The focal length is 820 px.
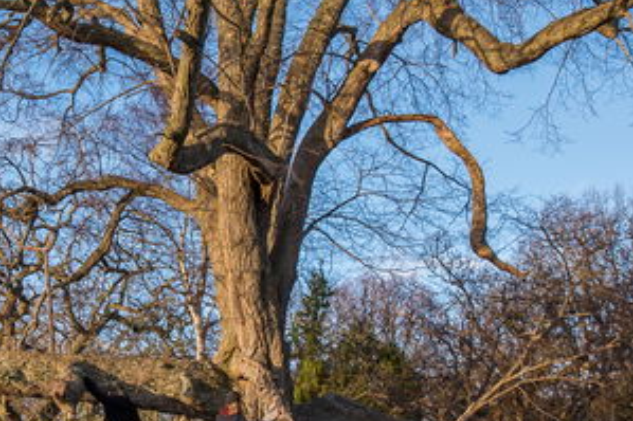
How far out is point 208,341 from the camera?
15.2m

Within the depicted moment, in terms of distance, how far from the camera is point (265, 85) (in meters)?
9.98

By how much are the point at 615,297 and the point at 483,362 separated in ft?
6.61

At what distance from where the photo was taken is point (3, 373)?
8.25 meters

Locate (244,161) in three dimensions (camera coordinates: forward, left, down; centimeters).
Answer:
(952, 85, -56)

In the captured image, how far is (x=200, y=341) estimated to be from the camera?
526 inches

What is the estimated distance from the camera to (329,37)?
1059cm

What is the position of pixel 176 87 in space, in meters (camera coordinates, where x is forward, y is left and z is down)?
(7.16, 1.24, -1.08)

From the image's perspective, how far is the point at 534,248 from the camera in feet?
43.7

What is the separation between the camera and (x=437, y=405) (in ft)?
43.3

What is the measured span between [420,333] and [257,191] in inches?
235

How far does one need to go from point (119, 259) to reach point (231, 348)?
4.21 meters

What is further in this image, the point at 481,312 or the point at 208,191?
the point at 481,312

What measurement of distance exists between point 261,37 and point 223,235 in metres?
2.50

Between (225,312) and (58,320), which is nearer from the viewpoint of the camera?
(225,312)

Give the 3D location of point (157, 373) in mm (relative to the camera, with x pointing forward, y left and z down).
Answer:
(8712, 1717, 1765)

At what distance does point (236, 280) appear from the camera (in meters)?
9.35

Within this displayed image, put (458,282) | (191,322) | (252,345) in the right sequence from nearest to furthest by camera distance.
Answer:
(252,345) → (458,282) → (191,322)

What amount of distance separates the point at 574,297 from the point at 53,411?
8733 mm

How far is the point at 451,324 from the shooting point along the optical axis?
43.4 ft

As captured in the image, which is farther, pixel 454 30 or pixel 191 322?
pixel 191 322

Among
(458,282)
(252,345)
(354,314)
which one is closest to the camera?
(252,345)

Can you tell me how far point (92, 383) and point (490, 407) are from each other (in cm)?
665
